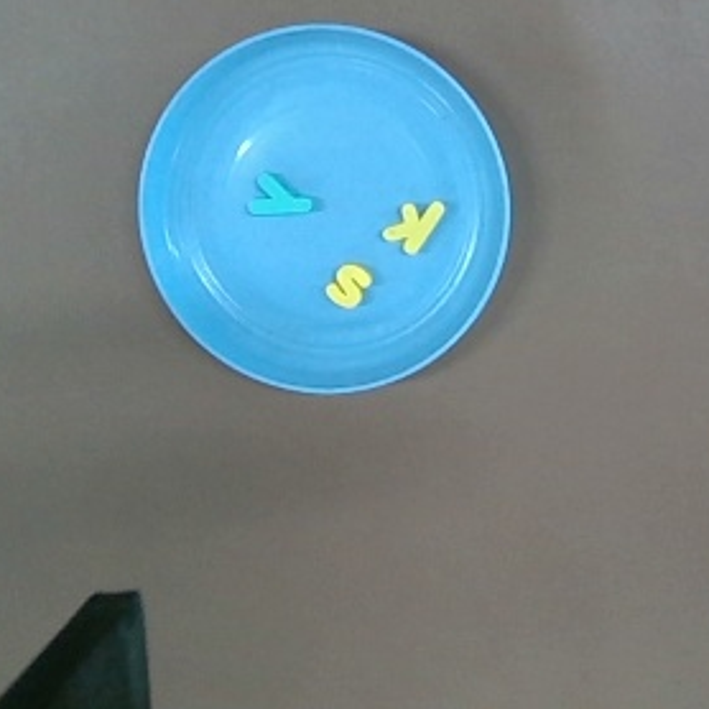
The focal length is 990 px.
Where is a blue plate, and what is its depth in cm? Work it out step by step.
Pixel: (205, 261)
Edges: (138, 210), (511, 210)
Size in the image = 511 - 138 = 373 px
True size ≈ 19.9 cm
Depth = focal length * true size / size in the image = 990 * 19.9 / 373 = 52.8 cm
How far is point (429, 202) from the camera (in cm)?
54.5
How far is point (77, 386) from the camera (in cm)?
56.1
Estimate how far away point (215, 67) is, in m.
0.519
